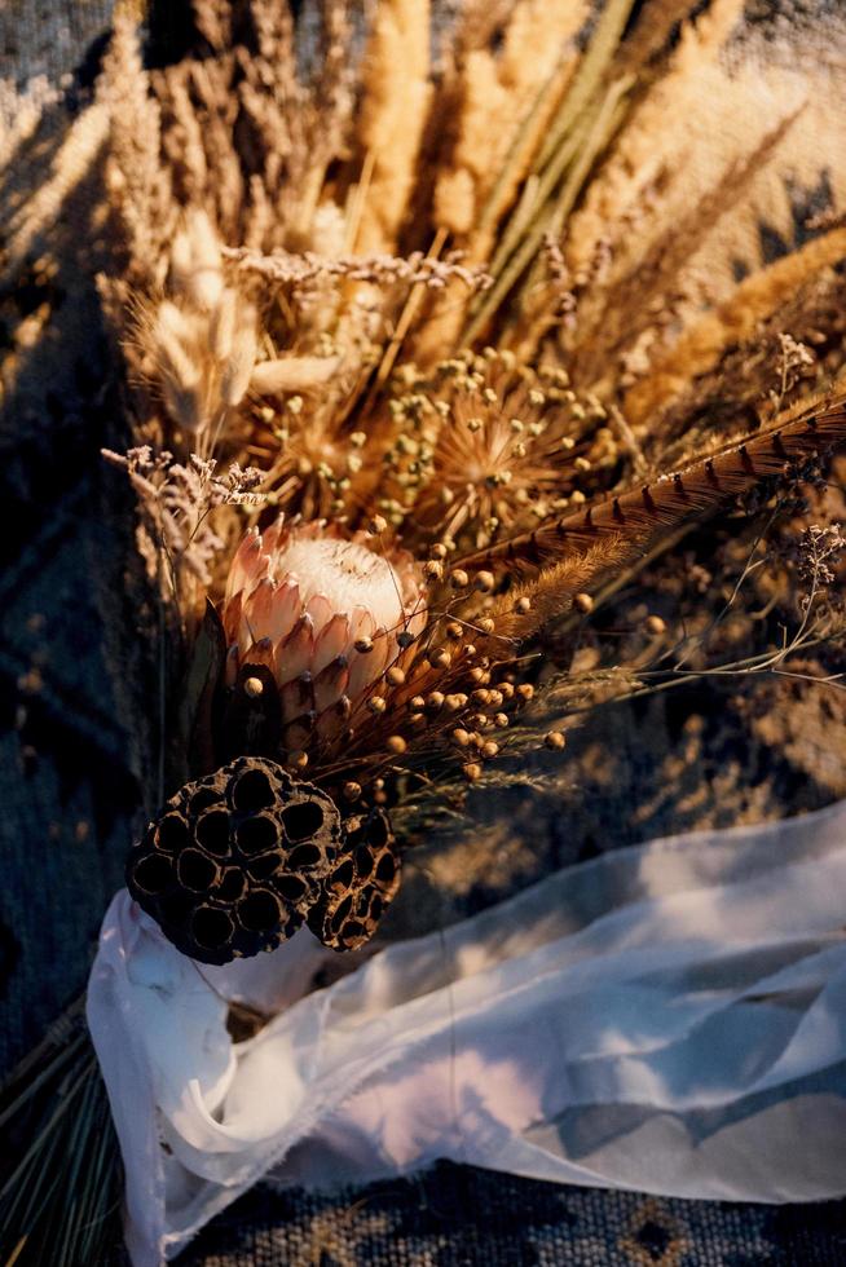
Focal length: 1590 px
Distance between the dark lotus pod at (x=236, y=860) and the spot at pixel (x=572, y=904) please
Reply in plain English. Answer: About 0.221 metres.
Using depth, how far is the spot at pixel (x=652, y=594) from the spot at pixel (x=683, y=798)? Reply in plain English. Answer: 0.095 metres
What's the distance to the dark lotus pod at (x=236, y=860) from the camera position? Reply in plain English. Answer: Somewhere near 0.545 metres.
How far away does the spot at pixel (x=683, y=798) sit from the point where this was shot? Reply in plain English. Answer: Its depth is about 0.730 metres.
